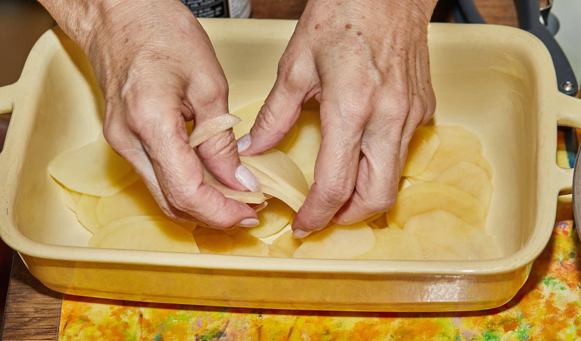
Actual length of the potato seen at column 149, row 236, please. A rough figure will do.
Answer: roughly 6 cm
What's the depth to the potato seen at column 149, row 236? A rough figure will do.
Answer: roughly 40 cm
